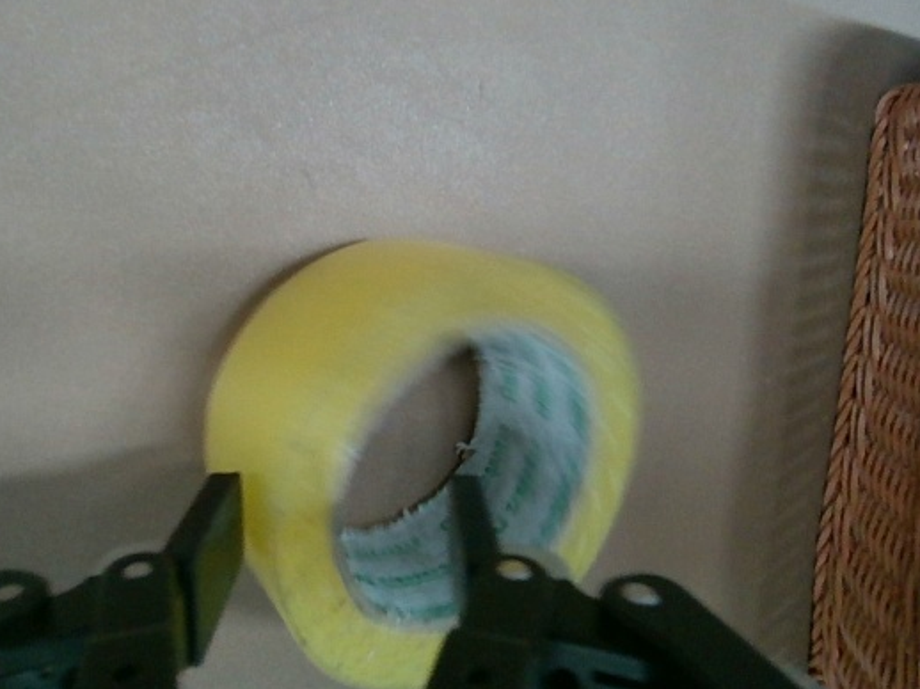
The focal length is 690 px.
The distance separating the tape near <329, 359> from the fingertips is 0.04 m.
